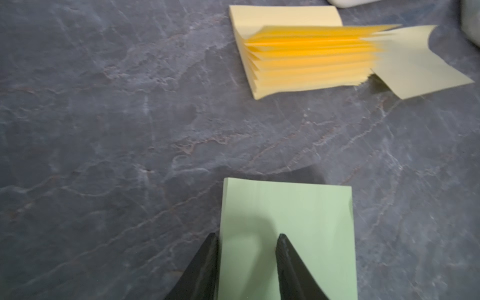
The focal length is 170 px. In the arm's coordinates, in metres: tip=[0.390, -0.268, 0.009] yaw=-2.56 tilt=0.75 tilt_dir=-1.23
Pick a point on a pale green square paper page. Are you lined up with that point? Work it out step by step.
Pale green square paper page: pixel (324, 247)
Where the gripper would land if it went straight down: (243, 243)
Gap right in the picture ≈ 0.044 m
Gap up in the picture ≈ -0.002 m
Picture right, in the arm's axes = (cos(yaw), sin(yaw)) = (cos(-2.56), sin(-2.56)) = (-0.836, -0.549)
Picture up, in the arm's axes = (-sin(yaw), cos(yaw)) = (0.549, -0.836)
Move = gap right × picture right + gap up × picture up = 0.044 × (-0.836, -0.549) + (-0.002) × (0.549, -0.836) = (-0.038, -0.022) m
Goal = tip + move = (0.390, -0.268) + (-0.038, -0.022) = (0.352, -0.290) m
Distance to move = √((-0.038)² + (-0.022)²) = 0.044 m
Lined up (within 0.02 m)? 0.044 ≥ 0.02, so no
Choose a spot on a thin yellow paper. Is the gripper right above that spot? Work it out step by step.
Thin yellow paper: pixel (410, 69)
Where the gripper would land if it went straight down: (243, 243)
Gap right in the picture ≈ 0.150 m
Gap up in the picture ≈ 0.124 m
Picture right, in the arm's axes = (cos(yaw), sin(yaw)) = (cos(-2.56), sin(-2.56)) = (-0.836, -0.549)
Picture up, in the arm's axes = (-sin(yaw), cos(yaw)) = (0.549, -0.836)
Move = gap right × picture right + gap up × picture up = 0.150 × (-0.836, -0.549) + 0.124 × (0.549, -0.836) = (-0.057, -0.186) m
Goal = tip + move = (0.390, -0.268) + (-0.057, -0.186) = (0.333, -0.454) m
Distance to move = √((-0.057)² + (-0.186)²) = 0.195 m
Lined up (within 0.02 m)? 0.195 ≥ 0.02, so no
